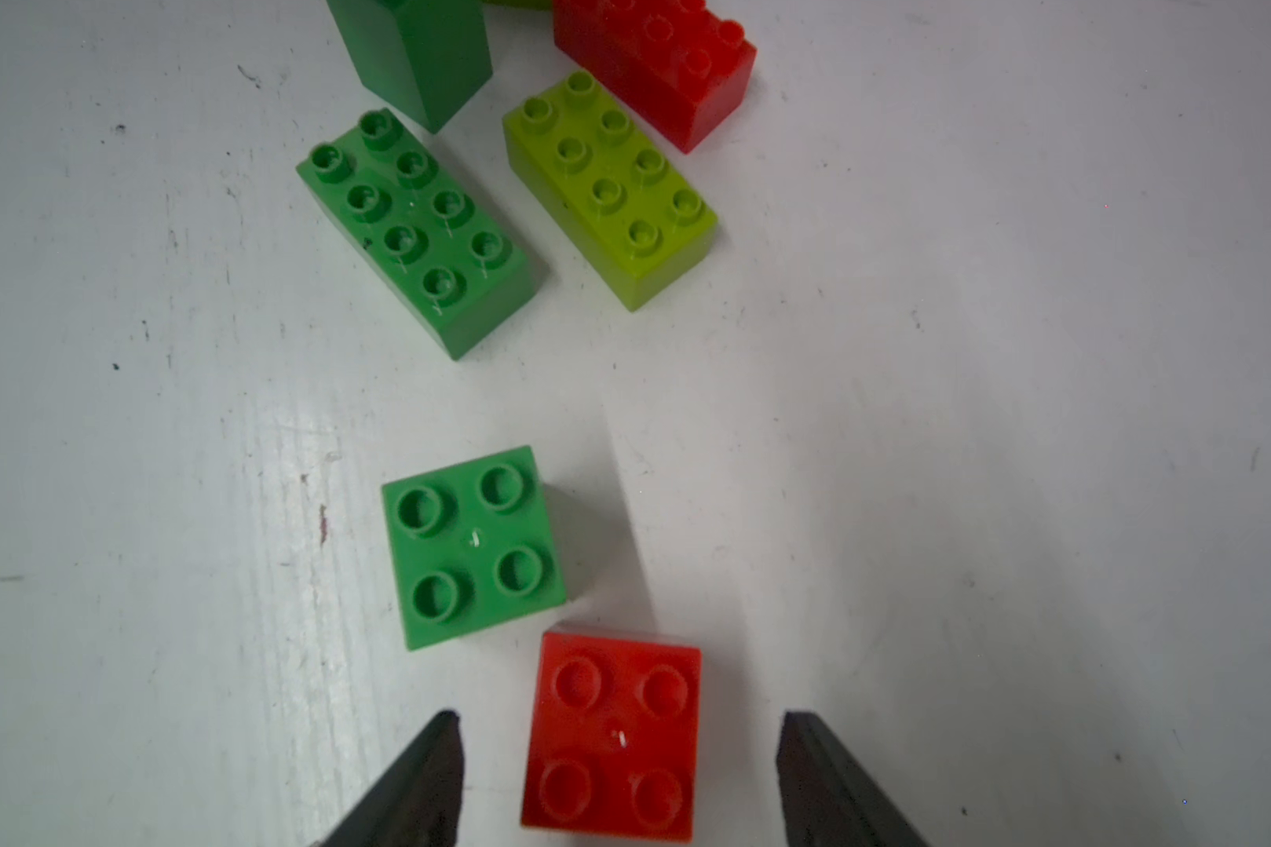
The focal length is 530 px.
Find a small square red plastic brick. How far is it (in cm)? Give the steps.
Position in the image: (611, 738)
Endpoints: (531, 726), (697, 744)
Size in pixels = sqrt((697 - 531)**2 + (744 - 726)**2) = 167 px
Actual size ~ 3.5 cm
Distance from the camera = focal length * actual size / size in pixels = 530 * 3.5 / 167 = 11.1 cm
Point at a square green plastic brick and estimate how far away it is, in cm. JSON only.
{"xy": [471, 547], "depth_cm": 10.7}
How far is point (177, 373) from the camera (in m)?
0.151
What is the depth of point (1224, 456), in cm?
16.7
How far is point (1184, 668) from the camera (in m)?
0.148
